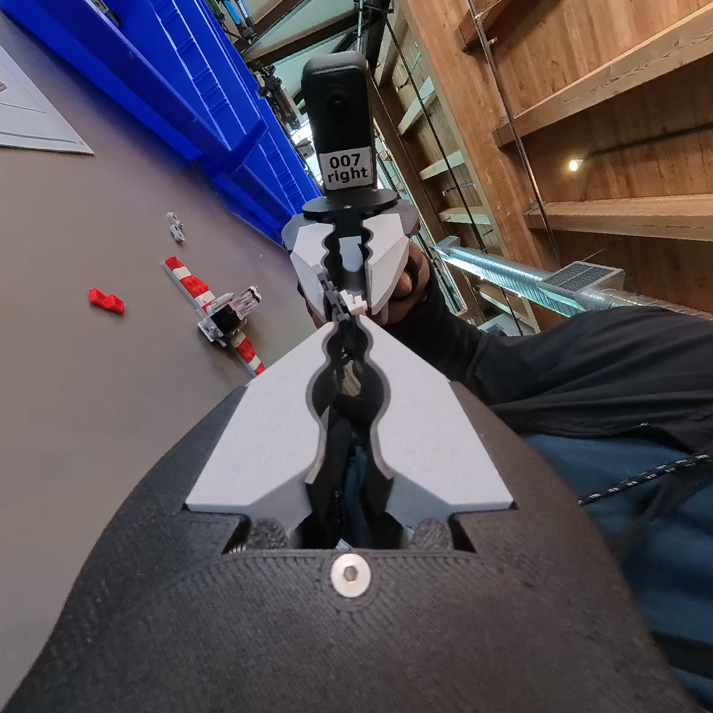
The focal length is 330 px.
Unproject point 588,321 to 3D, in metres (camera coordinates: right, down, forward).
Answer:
(0.264, -0.040, 0.380)

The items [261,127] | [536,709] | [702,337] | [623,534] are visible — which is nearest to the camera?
[536,709]

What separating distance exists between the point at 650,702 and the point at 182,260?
12.26 inches

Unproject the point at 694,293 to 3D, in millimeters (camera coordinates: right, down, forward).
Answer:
(3292, -617, 3262)

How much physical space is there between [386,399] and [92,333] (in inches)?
6.07

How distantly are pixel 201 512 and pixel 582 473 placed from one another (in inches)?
11.91

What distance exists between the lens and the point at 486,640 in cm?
4.5

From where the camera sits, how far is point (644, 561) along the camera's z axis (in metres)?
0.212

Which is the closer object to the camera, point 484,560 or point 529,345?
point 484,560

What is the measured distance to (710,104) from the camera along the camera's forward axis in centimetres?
231.2

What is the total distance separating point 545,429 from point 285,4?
20.353ft

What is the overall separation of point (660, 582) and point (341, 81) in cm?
36.7

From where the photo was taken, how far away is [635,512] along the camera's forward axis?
9.20 inches

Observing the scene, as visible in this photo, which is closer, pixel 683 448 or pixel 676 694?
pixel 676 694

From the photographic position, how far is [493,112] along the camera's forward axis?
4328 millimetres

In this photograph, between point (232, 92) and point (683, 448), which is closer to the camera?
point (683, 448)

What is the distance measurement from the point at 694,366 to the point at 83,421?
432mm

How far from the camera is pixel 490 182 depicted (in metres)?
4.647

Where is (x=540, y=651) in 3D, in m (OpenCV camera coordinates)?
(0.024, 0.039, 0.044)

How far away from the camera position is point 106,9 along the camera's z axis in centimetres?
36.2

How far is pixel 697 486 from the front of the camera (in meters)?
0.225

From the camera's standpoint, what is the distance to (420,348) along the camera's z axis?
0.400 m

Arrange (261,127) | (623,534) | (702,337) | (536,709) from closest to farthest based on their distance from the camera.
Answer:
(536,709), (623,534), (702,337), (261,127)
